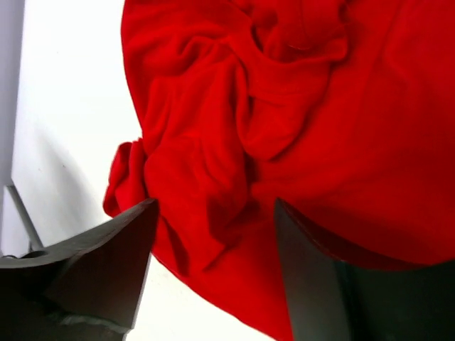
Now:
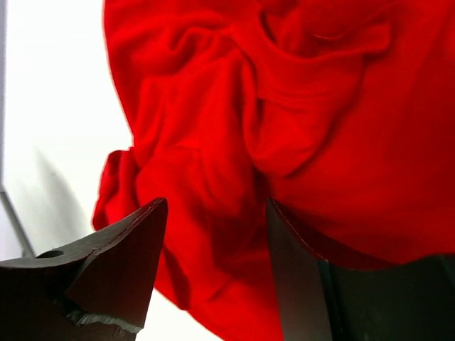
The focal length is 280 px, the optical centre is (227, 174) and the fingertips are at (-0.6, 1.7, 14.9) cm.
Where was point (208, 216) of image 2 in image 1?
[206, 194]
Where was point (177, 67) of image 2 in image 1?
[182, 69]
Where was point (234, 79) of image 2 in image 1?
[230, 80]
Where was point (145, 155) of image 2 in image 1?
[153, 144]
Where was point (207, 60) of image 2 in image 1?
[208, 64]
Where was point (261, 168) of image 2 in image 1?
[251, 153]
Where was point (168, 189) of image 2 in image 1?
[172, 173]
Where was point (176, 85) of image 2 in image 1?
[181, 84]
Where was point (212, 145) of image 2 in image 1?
[211, 135]
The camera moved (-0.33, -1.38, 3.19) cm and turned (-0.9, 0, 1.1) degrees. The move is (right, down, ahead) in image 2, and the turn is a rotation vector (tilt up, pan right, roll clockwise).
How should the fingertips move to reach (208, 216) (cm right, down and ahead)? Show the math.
Match in image 1: (206, 194)
Lens distortion: small
Without the rotation = (206, 194) rotated by (0.9, 0, -1.1) degrees = (206, 190)
Disparity in y = 190 - 216 = -26 px
Pixels from centre = 190 - 174 = 16 px
Depth = (focal length * move down - pixels from centre * move ahead) / disparity = (280 * (-1.38) - 16 * 3.19) / (-26) = (-386.4 - 51.04) / (-26) = -437.44 / (-26) = 16.8 cm
Right of the camera = (x - centre x) * depth / focal length = (208 - 227) * 16.8 / 280 = -1.1 cm
Down from the camera = (y - centre y) * depth / focal length = (216 - 174) * 16.8 / 280 = 2.5 cm
Offset = (right, down, depth) - fingertips = (-1.1, 2.5, 16.8) - (-0.6, 1.7, 14.9) = (-0.5, 0.8, 1.9) cm
Between the fingers? no
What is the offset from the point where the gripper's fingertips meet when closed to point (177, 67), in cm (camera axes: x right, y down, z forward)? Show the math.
Match in image 1: (182, 69)
Lens distortion: small
Without the rotation = (182, 69) rotated by (0.9, 0, -1.1) degrees = (180, 65)
Disparity in x = 180 - 177 = 3 px, too small to triangulate
Depth ≈ 18.4 cm
Right of the camera = (x - centre x) * depth / focal length = (177 - 227) * 18.4 / 280 = -3.3 cm
Down from the camera = (y - centre y) * depth / focal length = (67 - 174) * 18.4 / 280 = -7.0 cm
Offset = (right, down, depth) - fingertips = (-3.3, -7.0, 18.4) - (-0.6, 1.7, 14.9) = (-2.7, -8.7, 3.5) cm
Between the fingers? no
